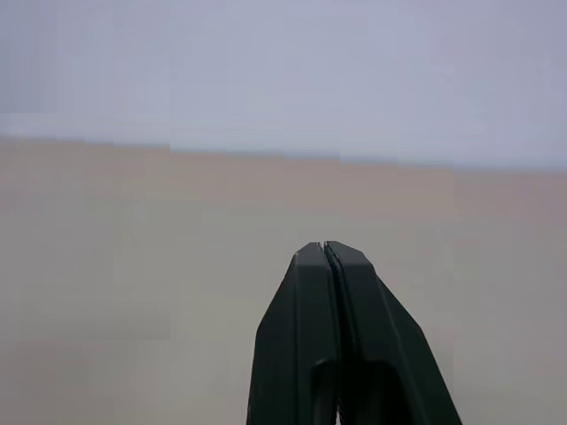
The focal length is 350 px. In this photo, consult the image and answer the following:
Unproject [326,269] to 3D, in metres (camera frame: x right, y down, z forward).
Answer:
(0.010, 0.012, 0.076)

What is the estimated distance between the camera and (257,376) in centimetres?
5.9

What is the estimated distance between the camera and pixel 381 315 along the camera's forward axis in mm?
66

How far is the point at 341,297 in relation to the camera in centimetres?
7.0

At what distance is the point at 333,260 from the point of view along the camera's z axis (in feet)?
0.264

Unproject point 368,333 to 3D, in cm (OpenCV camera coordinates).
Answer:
(1.6, 2.2, 6.3)

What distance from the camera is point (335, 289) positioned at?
7.4cm

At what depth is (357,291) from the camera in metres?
0.070

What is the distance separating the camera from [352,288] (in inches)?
2.80

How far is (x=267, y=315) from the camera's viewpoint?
69 millimetres

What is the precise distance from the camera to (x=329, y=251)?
86 mm
